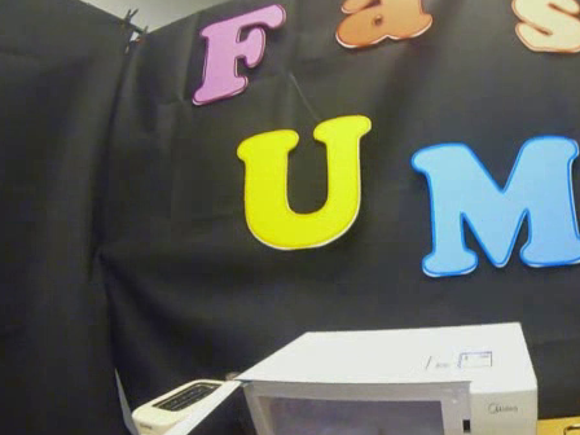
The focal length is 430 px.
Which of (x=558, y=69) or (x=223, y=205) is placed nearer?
(x=558, y=69)

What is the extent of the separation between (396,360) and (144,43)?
137.8 cm

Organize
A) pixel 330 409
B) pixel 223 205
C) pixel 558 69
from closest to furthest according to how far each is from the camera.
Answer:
pixel 330 409 < pixel 558 69 < pixel 223 205

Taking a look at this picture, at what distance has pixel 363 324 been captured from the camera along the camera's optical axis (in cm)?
83.3

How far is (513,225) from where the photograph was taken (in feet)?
2.376

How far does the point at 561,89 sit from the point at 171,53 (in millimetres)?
1116

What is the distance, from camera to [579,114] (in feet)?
2.303

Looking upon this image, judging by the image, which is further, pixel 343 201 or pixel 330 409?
pixel 343 201

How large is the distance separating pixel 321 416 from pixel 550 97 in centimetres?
83.6

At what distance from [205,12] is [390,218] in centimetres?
102.6

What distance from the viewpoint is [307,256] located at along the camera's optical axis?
2.975ft

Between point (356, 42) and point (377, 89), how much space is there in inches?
7.12

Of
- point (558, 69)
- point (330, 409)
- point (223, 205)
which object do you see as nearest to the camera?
point (330, 409)

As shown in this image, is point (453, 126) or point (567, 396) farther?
point (453, 126)

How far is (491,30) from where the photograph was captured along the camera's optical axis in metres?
0.824

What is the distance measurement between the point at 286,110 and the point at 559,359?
88.3cm

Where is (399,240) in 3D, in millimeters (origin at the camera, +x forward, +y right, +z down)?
(825, 223, 52)

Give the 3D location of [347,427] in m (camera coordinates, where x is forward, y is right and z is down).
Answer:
(0.531, 0.064, 0.344)

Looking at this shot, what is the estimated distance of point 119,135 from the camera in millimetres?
1213

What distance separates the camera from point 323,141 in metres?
0.934

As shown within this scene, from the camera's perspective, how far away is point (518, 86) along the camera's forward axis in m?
0.771

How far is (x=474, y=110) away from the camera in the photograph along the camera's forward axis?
0.803 meters

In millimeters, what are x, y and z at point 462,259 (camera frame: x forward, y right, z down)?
(759, 338, 91)
